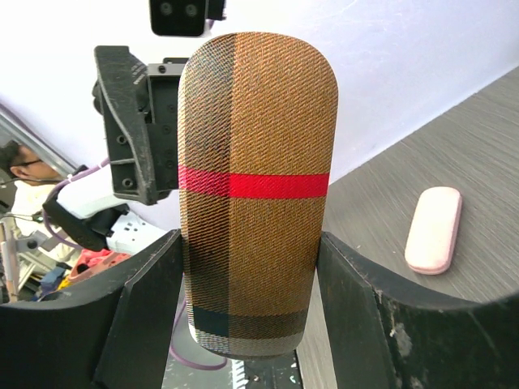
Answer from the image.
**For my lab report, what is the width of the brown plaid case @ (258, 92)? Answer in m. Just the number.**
0.057

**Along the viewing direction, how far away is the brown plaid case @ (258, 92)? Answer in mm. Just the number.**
108

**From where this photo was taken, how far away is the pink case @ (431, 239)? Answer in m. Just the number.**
0.471

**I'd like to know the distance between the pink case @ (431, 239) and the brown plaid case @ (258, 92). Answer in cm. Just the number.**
45.8

